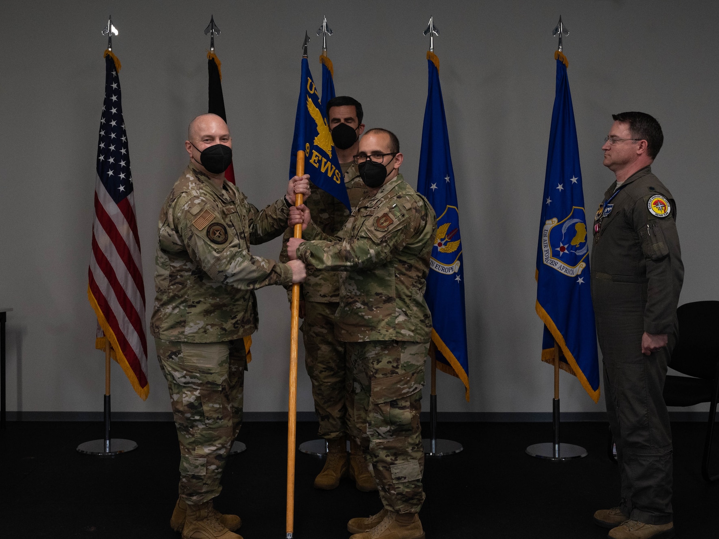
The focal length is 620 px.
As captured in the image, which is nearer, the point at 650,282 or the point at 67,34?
the point at 650,282

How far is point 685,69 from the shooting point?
4.58 metres

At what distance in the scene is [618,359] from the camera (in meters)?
2.74

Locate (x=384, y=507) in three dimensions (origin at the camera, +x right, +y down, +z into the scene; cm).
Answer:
(11, 103, 269)

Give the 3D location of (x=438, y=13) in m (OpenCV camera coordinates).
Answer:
(0.58, -1.88, 4.58)

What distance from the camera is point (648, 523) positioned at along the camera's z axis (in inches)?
105

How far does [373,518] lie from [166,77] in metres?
3.44

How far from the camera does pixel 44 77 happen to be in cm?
455

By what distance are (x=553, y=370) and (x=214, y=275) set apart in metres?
3.03

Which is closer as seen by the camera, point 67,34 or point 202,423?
point 202,423

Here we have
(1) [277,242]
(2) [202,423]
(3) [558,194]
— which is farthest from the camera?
(1) [277,242]

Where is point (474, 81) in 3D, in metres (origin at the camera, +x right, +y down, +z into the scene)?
(0.84, -1.38, 4.59)

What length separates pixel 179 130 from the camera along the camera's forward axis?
458cm

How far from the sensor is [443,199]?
3.88 meters

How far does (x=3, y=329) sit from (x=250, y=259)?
2770 mm

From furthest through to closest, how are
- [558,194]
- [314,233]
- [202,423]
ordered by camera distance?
[558,194]
[314,233]
[202,423]

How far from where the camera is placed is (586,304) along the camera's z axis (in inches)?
149

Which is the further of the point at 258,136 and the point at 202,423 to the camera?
the point at 258,136

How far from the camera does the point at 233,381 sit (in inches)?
110

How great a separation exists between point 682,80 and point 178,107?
145 inches

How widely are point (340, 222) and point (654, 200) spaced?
1.55 metres

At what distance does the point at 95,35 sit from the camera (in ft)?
15.0

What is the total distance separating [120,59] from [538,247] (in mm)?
3264
